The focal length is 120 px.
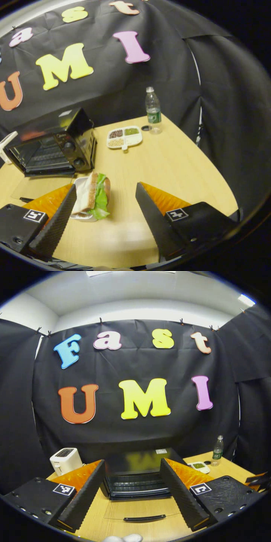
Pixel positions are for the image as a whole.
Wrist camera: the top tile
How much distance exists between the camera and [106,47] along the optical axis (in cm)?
52.6

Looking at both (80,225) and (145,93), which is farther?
(145,93)

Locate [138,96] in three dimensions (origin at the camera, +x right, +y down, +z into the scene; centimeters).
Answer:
(3.1, -27.4, 71.6)

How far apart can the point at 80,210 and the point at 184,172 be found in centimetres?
30.9

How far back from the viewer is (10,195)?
258 mm

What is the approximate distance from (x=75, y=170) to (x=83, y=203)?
0.749ft

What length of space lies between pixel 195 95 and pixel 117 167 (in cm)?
78.9

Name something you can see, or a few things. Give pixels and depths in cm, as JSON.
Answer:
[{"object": "white holder", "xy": [80, 218], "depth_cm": 19.6}, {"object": "tabletop", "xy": [174, 169], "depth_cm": 36.0}]

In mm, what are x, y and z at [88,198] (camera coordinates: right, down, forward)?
(-85, 144, 196)

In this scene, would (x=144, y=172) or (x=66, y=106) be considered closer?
(x=144, y=172)

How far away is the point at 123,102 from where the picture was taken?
2.366 feet

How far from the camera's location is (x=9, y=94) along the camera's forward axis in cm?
44.8

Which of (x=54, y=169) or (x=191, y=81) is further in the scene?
(x=191, y=81)

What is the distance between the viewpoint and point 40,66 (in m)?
0.463

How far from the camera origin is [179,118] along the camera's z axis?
0.848 m

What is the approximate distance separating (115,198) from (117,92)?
630mm

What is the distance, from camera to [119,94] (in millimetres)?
688

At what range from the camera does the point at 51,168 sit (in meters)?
0.383
